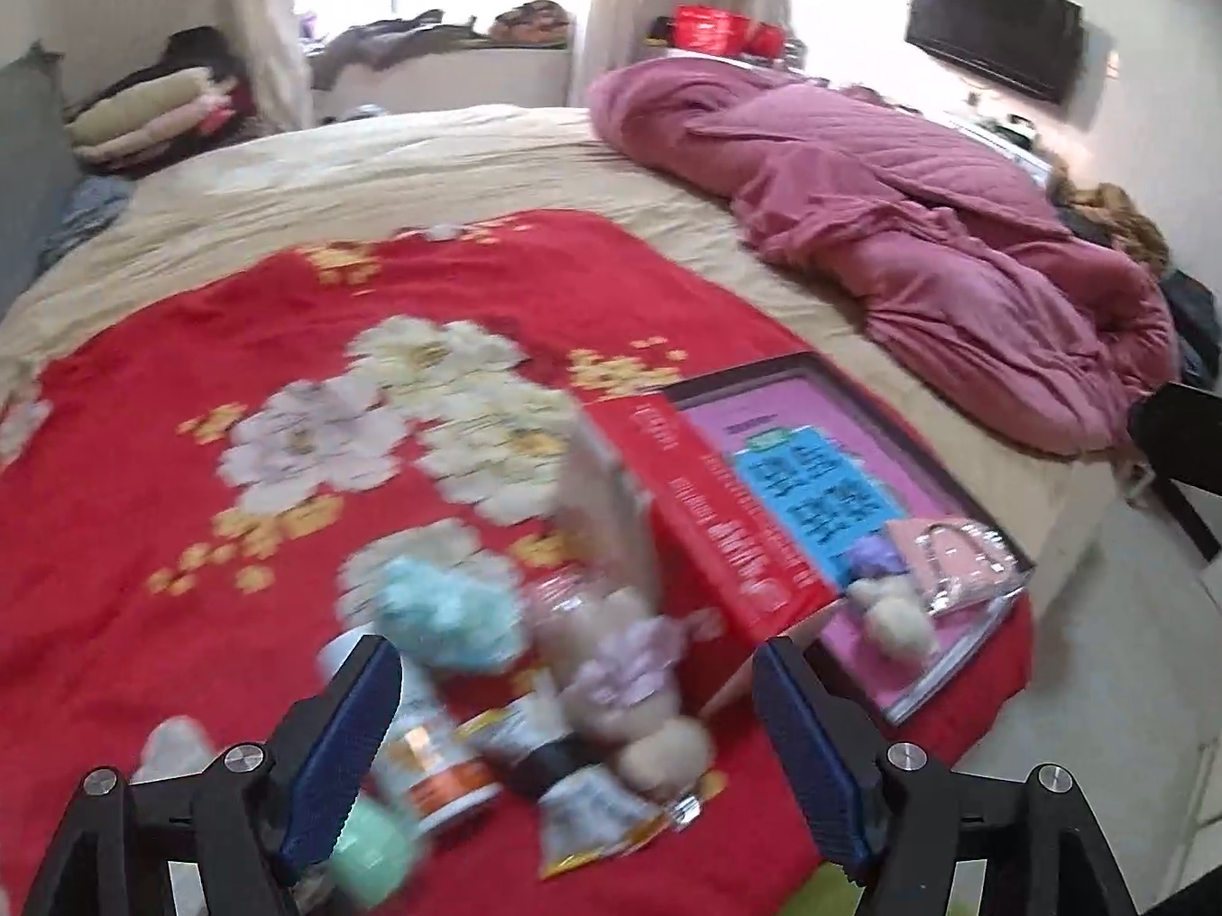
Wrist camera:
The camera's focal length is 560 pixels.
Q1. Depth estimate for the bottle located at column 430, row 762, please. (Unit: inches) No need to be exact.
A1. 9 inches

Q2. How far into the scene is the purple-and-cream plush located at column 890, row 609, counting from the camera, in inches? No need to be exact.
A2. 12 inches

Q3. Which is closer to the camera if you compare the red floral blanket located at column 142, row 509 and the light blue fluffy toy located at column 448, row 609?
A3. the light blue fluffy toy

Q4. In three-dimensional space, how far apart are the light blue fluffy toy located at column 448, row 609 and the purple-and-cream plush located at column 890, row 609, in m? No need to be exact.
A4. 0.26 meters

